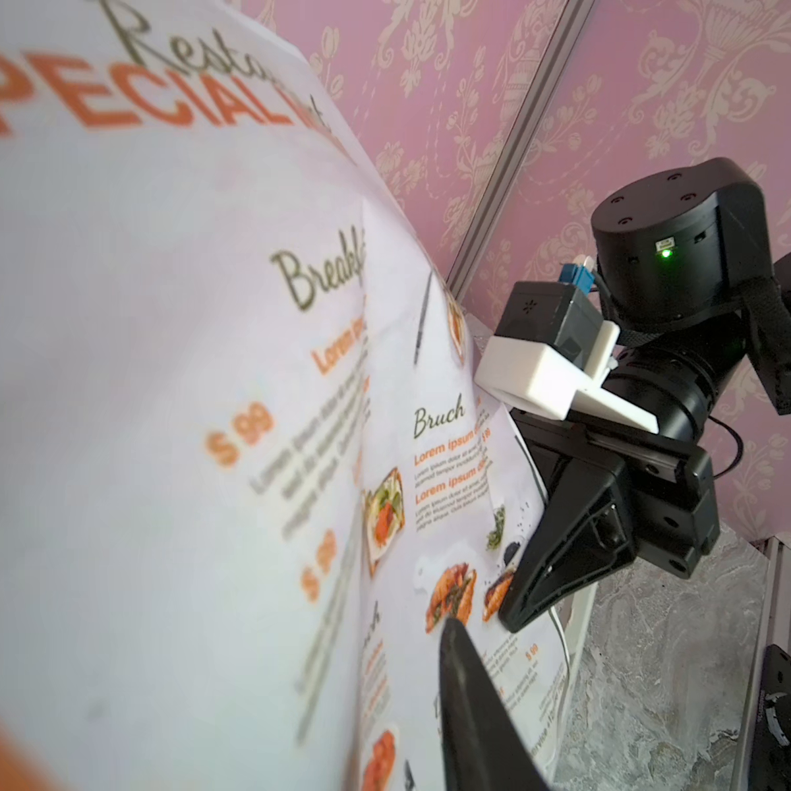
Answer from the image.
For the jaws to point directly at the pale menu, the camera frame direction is up.
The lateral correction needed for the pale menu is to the left.
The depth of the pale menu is 59 mm.
